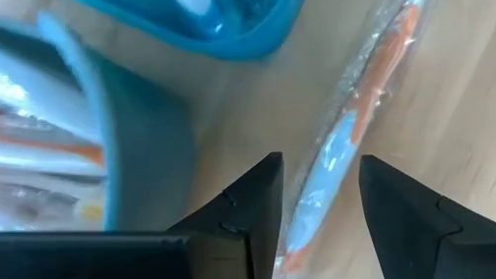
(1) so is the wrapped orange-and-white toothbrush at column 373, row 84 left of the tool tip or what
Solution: No.
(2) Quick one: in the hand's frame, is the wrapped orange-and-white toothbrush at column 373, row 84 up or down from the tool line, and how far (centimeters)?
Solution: 2.4 cm up.
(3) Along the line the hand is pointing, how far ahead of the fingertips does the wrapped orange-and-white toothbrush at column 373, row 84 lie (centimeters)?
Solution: 3.0 cm forward.
